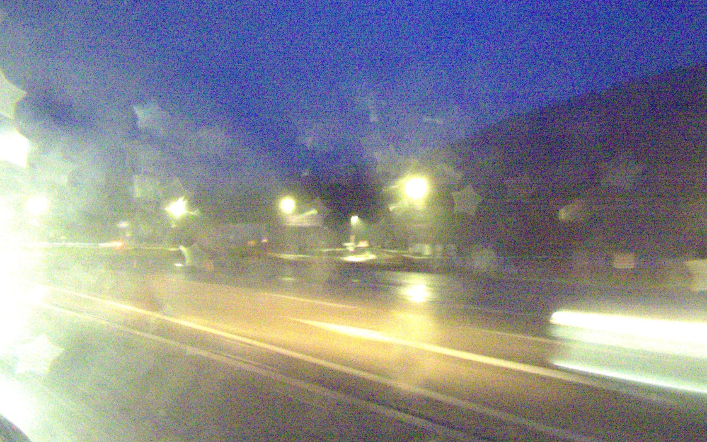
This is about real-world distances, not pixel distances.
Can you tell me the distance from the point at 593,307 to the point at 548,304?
2.52 feet

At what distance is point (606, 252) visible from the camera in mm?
73903

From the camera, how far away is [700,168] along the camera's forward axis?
42.2 metres

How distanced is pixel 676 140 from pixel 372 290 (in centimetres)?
4313

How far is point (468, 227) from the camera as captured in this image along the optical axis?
46.8m

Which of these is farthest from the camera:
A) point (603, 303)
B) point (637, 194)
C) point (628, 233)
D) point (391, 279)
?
point (628, 233)

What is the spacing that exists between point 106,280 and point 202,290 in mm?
5785

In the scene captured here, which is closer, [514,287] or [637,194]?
[514,287]

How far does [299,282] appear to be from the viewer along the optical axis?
40.6 ft

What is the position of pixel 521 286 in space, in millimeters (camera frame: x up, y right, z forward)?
(-1618, 4262, 10610)

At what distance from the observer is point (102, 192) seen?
4421cm

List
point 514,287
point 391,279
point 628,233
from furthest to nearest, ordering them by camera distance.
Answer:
point 628,233, point 391,279, point 514,287

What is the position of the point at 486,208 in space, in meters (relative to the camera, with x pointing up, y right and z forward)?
(1.27, 13.89, 43.75)

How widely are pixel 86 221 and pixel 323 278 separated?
42.6 metres

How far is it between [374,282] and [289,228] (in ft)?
32.8

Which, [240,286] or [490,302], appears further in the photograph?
[240,286]

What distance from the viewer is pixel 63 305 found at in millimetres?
9232

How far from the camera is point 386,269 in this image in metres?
15.9

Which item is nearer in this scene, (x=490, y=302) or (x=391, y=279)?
(x=490, y=302)

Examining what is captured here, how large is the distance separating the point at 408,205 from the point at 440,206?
2091 cm

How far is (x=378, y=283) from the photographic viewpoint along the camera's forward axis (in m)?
11.8

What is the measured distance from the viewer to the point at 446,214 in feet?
141

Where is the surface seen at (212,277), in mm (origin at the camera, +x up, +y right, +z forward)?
(-1986, -5105, 14764)
